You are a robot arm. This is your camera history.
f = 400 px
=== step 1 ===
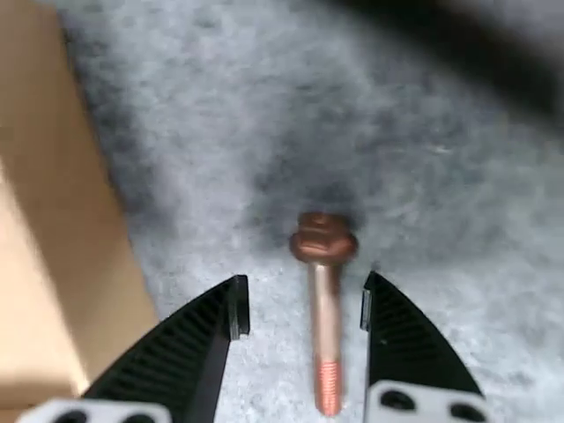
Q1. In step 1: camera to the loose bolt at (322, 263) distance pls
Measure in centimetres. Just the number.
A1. 12.4

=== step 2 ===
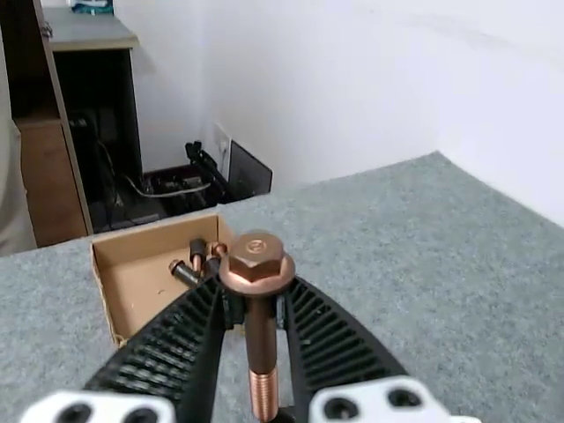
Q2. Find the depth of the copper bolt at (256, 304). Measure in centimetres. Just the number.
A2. 12.3

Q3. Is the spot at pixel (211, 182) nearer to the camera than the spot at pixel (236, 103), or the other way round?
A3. spot at pixel (236, 103)

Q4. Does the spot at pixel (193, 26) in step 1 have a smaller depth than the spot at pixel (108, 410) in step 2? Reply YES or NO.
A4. NO

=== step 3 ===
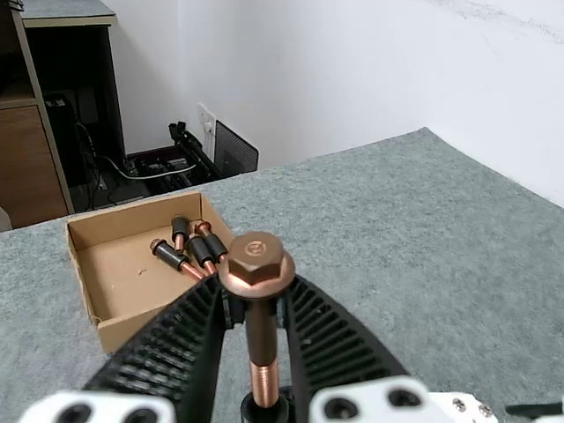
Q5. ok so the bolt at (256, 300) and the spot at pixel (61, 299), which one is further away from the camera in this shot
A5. spot at pixel (61, 299)

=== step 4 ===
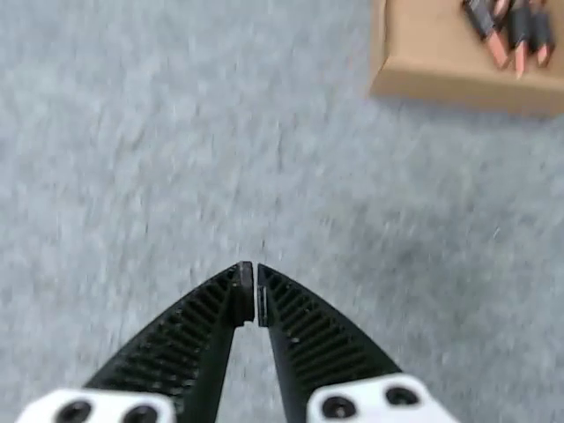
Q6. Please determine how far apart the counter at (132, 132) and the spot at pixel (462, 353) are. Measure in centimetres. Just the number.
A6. 27.5

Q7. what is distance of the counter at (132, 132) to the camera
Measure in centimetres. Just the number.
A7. 30.6

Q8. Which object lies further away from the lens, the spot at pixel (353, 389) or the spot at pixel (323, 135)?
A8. spot at pixel (323, 135)

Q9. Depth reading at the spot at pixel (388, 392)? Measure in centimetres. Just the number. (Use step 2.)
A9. 7.6

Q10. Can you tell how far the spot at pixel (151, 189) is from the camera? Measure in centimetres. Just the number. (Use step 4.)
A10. 29.1

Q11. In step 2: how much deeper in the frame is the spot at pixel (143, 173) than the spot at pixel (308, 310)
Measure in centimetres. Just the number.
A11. 167.5

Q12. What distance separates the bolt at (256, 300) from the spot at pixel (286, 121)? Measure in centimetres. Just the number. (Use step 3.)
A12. 108.7

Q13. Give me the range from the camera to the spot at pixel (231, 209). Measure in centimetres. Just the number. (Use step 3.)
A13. 59.5

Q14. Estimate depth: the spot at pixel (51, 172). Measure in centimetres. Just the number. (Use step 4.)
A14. 29.8

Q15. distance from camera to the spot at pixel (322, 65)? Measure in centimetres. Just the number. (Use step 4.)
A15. 31.9

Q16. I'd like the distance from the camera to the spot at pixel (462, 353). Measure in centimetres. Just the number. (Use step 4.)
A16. 25.5

